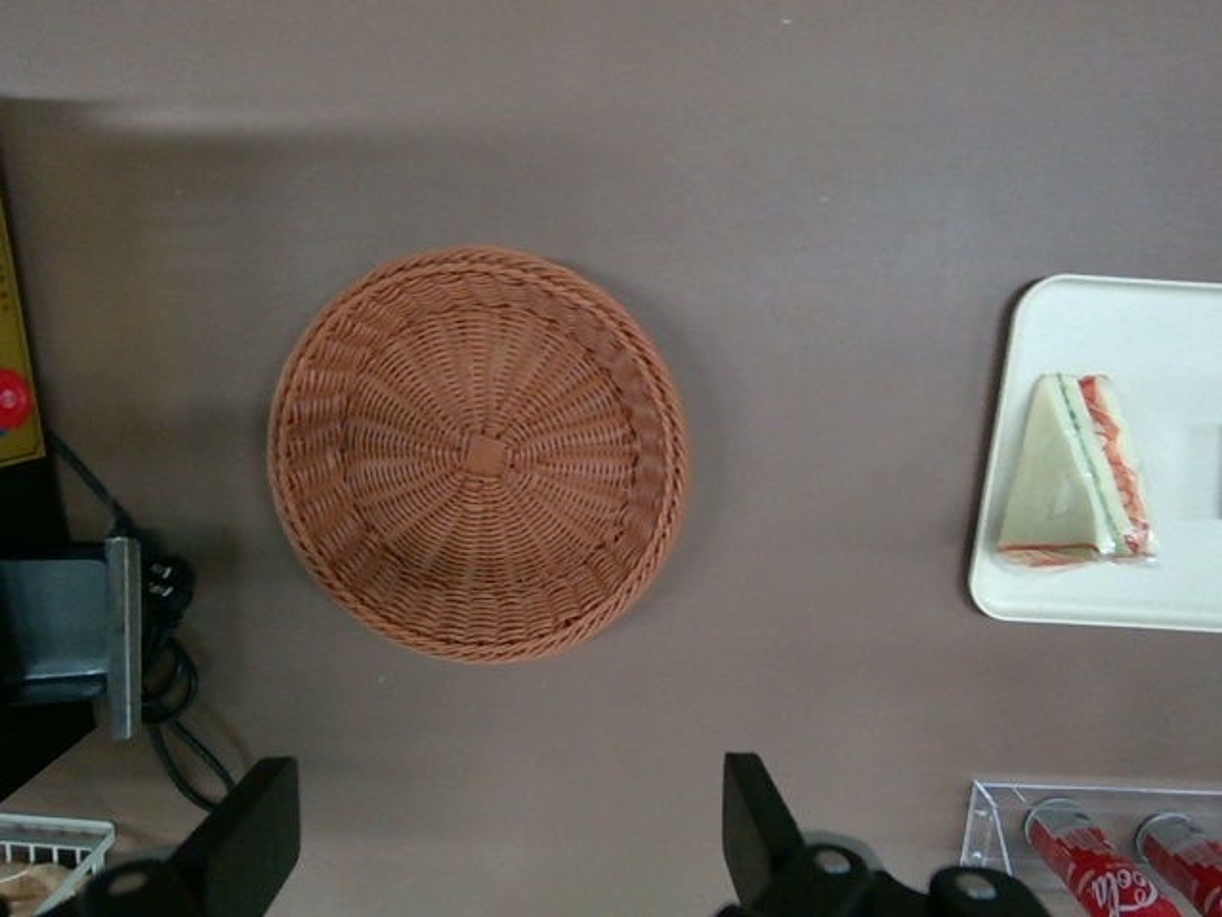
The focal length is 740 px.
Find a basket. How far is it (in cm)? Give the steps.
Location: (478, 440)
Edges: (270, 455), (686, 455)
Span in the image = 686 − 270 = 416 px
Physical span ≈ 28.9 cm
Depth = focal length × physical span ÷ span in the image = 740 × 28.9 ÷ 416 = 51.4 cm
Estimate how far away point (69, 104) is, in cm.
51.6
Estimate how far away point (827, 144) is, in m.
0.518
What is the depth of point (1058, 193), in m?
0.524
